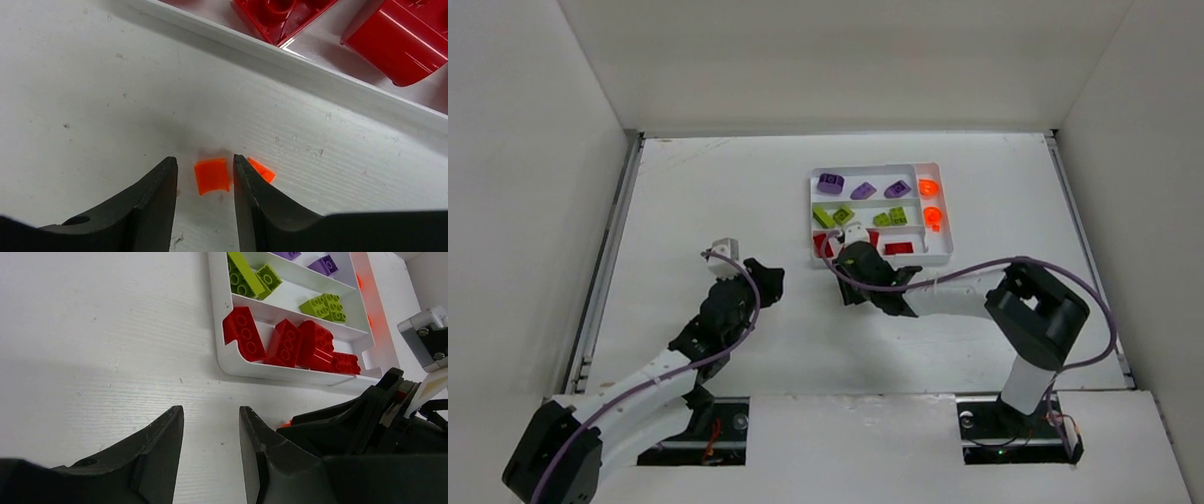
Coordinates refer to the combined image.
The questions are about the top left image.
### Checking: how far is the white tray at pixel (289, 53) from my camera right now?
11 centimeters

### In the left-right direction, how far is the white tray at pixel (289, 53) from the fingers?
3 centimeters to the right

